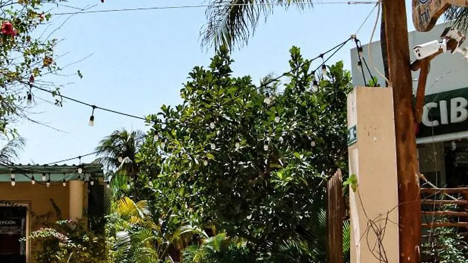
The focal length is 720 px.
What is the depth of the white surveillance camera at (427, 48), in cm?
644.5
